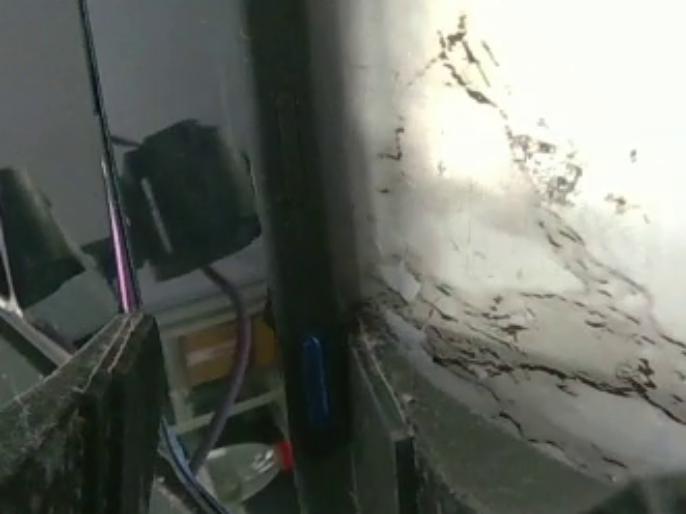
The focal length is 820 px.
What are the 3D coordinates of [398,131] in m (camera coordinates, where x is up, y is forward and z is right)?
(0.020, 0.129, 0.009)

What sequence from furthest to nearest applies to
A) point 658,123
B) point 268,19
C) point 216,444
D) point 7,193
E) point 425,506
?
point 7,193 > point 216,444 > point 268,19 > point 658,123 > point 425,506

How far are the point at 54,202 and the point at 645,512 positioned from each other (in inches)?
7.86

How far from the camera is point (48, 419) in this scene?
93mm

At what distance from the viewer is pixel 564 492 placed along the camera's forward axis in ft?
0.236

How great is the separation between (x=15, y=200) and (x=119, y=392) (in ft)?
0.481

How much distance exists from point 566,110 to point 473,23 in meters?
0.018

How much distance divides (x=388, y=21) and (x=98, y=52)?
73mm

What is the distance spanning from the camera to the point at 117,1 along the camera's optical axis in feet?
0.505

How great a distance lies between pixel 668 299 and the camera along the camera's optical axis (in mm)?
107

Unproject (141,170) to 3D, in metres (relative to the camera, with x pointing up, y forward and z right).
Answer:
(0.018, 0.168, -0.042)

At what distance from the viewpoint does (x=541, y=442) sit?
0.130m

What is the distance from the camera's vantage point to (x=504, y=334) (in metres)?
0.128

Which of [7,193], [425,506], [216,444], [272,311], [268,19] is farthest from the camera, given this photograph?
[7,193]

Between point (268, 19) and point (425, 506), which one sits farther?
point (268, 19)

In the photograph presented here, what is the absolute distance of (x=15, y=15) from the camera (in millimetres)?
194

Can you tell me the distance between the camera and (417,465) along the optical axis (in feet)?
0.270

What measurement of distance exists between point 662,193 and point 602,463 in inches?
1.70

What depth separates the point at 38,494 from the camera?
0.073 m

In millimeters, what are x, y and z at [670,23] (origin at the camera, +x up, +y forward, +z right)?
(27, 95, 37)

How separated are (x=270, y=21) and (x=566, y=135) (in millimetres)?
47

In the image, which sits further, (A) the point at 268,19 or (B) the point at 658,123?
(A) the point at 268,19
